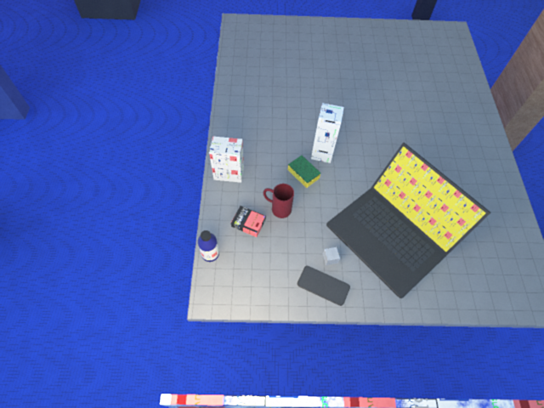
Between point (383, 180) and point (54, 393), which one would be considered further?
point (54, 393)

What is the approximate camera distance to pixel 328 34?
1837 millimetres

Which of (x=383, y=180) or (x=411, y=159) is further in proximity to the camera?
(x=383, y=180)

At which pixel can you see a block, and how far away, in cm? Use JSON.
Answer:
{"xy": [331, 256], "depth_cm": 125.4}

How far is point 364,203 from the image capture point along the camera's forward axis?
1.384 metres

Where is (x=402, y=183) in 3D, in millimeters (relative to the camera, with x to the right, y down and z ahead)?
(426, -68, 1329)

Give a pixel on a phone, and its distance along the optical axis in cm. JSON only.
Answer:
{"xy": [324, 286], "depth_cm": 123.8}

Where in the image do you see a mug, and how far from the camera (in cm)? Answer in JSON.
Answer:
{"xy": [281, 194], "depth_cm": 135.0}

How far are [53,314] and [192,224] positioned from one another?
2.428 ft

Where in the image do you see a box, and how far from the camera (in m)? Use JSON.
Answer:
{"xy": [227, 159], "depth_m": 1.314}

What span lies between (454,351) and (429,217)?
0.847 m

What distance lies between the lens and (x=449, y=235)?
4.172 ft

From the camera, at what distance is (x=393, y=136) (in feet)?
5.089

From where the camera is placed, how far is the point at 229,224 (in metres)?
1.342

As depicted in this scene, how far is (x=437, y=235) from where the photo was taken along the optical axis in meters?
1.298

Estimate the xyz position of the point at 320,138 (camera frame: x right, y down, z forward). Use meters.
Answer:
(0.163, -0.220, 1.379)

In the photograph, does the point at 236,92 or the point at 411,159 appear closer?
the point at 411,159

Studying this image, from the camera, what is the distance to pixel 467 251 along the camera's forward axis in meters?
1.320

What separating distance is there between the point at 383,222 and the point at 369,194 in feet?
0.375

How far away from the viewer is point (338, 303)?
1.212 meters

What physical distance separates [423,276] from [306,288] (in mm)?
367
